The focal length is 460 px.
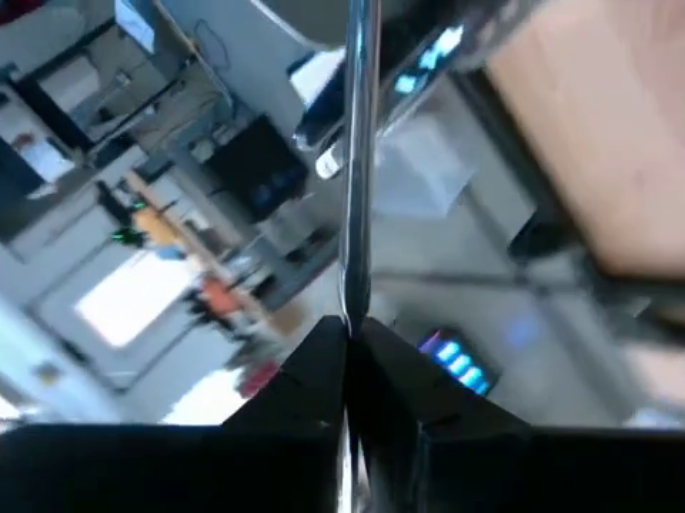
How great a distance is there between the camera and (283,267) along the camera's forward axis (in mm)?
2851

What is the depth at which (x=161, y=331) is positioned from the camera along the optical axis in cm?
325.6

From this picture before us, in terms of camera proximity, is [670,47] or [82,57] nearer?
[670,47]

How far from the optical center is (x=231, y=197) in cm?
256.6

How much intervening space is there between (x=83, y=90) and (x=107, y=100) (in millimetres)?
159

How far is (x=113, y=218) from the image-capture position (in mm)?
3132

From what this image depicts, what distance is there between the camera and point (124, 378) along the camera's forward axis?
10.576 feet

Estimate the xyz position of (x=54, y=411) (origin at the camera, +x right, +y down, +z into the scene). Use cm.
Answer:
(-206.2, 111.2, 312.9)

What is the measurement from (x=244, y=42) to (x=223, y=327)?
1.794 metres

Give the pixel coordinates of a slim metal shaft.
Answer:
(356, 170)

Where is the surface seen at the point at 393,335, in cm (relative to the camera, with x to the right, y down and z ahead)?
(1.0, 1.6, 9.5)

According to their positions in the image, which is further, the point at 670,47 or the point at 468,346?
the point at 468,346

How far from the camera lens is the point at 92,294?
3.083 meters

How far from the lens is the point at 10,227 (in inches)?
114.92

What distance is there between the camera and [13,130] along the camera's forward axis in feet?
8.129

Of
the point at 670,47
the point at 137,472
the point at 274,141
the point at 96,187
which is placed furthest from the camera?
the point at 96,187

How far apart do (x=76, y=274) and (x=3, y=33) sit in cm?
169.8

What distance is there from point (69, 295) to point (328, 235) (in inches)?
73.36
